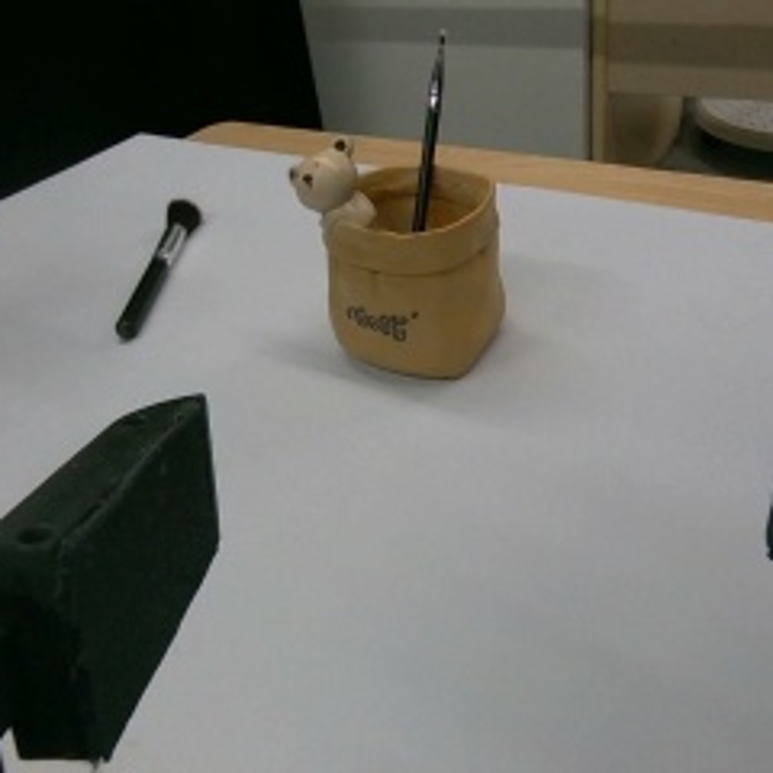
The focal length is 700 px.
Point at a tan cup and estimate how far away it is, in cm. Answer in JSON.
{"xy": [413, 281], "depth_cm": 29.2}
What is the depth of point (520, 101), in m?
1.54
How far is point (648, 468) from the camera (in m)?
0.27
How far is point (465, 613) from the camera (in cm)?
23.1
